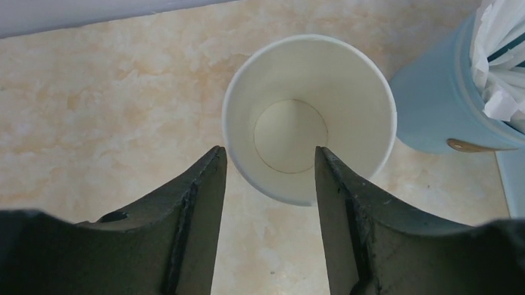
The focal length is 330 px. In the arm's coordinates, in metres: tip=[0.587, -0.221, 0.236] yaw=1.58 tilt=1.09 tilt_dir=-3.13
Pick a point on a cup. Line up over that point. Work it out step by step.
Cup: at (310, 98)
Going straight down, the gripper lands at: (272, 173)
Error right in the picture ~ 0.030 m
Error up in the picture ~ 0.053 m
Picture right, in the arm's axes = (cos(yaw), sin(yaw)) = (cos(1.58), sin(1.58)) = (-0.009, 1.000)
Picture up, in the arm's axes = (-sin(yaw), cos(yaw)) = (-1.000, -0.009)
Move = error right * picture right + error up * picture up = 0.030 * (-0.009, 1.000) + 0.053 * (-1.000, -0.009) = (-0.053, 0.030) m
Target = tip + move = (0.587, -0.221) + (-0.053, 0.030) = (0.534, -0.191) m
Distance to move = sqrt((-0.053)**2 + 0.030**2) = 0.061 m
Lined up already (within 0.02 m)? 0.061 >= 0.02, so no
